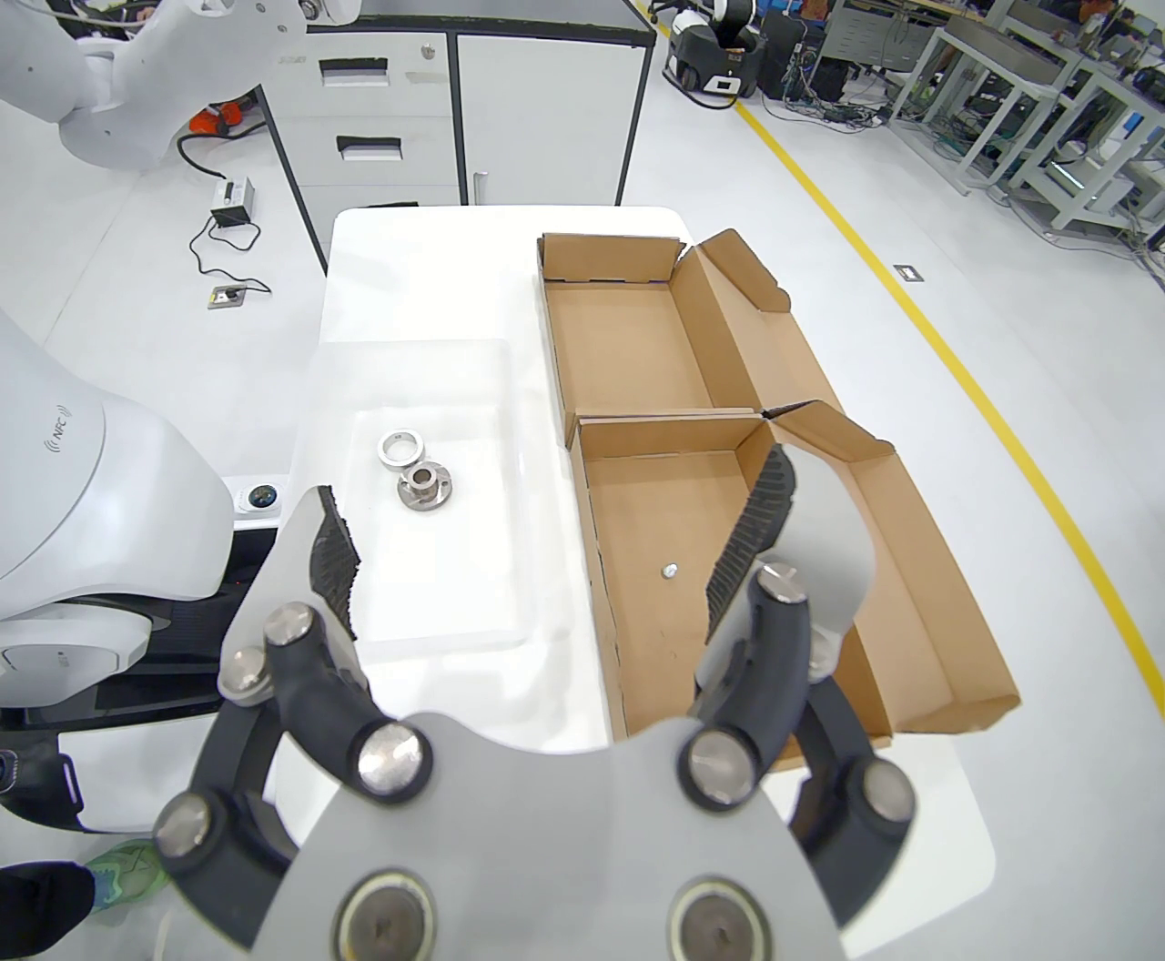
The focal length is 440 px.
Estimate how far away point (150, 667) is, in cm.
59.2
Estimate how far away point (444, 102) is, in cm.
83.8
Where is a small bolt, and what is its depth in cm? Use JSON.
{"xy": [184, 822], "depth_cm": 5.9}
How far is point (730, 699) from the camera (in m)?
0.064
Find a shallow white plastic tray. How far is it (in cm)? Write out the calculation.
Pixel: (442, 579)
Endpoints: (389, 342), (419, 653)
Span in the image = √((419 - 389)² + (653 - 342)²) = 312 px
Real span ≈ 30.5 cm
Depth = focal length × real span / span in the image = 440 × 30.5 / 312 = 43.0 cm
